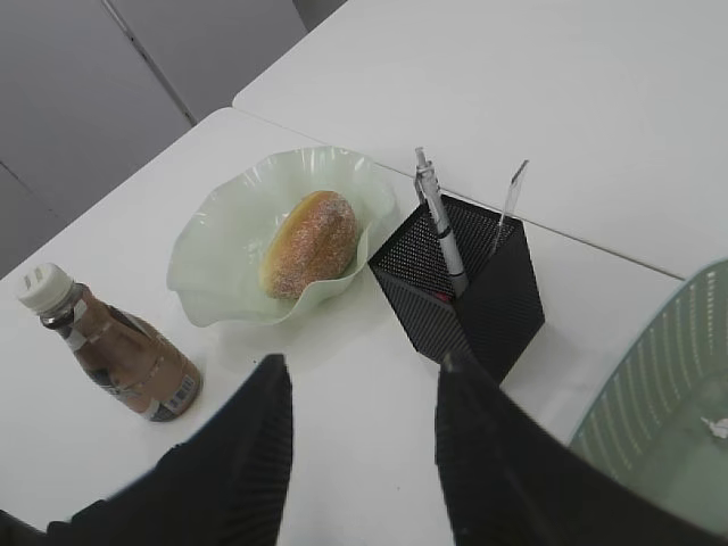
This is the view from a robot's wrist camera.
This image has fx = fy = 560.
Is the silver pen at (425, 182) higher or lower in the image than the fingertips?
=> higher
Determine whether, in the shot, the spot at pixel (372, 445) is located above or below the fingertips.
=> below
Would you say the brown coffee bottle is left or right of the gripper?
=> left
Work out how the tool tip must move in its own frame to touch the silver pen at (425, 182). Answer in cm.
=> 4.7 to the right / 3.6 down / 24.7 forward
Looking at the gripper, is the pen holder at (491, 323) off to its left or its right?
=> right
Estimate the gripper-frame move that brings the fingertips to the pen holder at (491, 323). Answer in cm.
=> 8.5 to the right / 11.3 down / 19.7 forward
